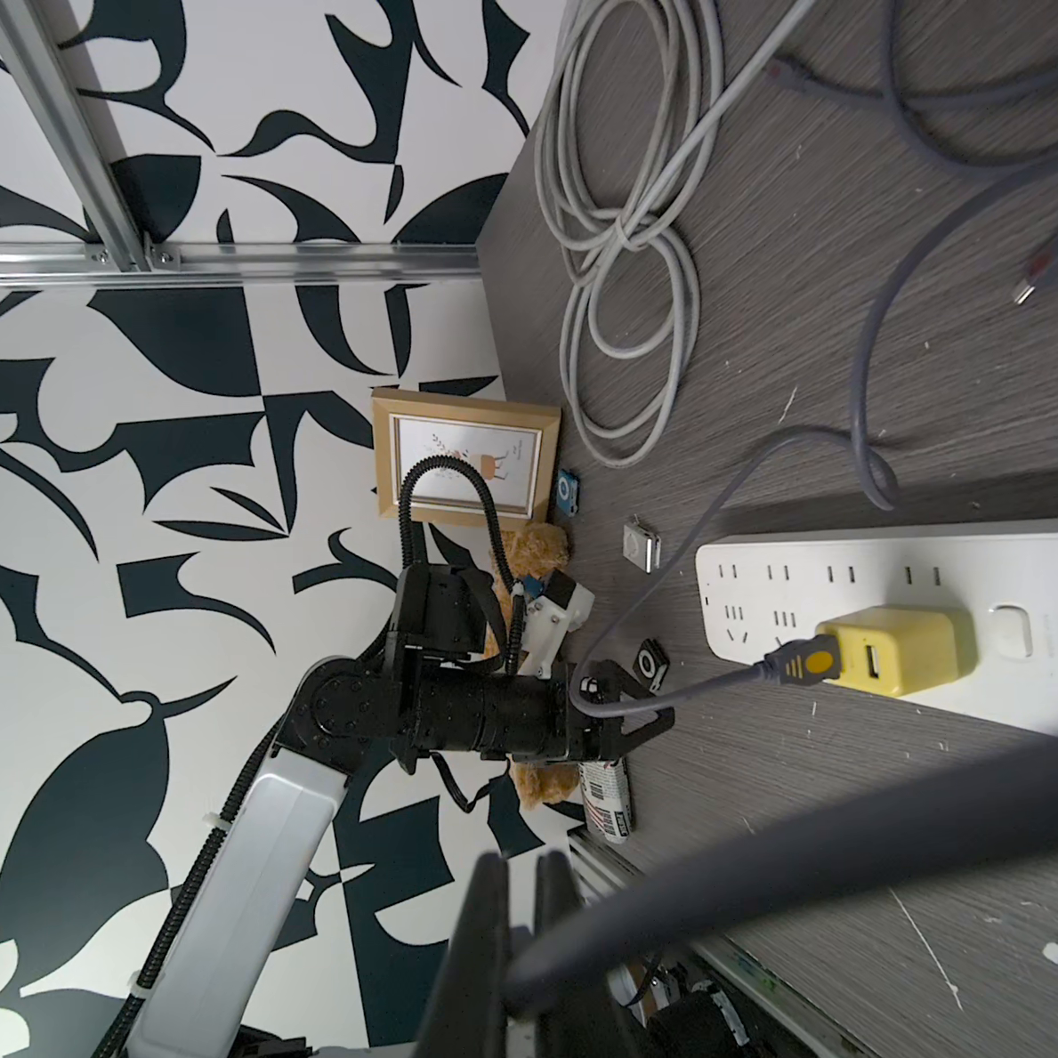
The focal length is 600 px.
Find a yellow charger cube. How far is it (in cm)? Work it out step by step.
Position in the image: (906, 654)
Endpoints: (842, 660), (965, 637)
Size in the image = √((965 - 842)² + (660 - 637)²) = 125 px
Actual size ≈ 4.9 cm
Distance from the camera = focal length · actual size / size in the image = 600 · 4.9 / 125 = 23.5 cm
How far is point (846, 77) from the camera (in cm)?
28.7
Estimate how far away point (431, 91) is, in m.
0.545
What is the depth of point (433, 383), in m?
0.800
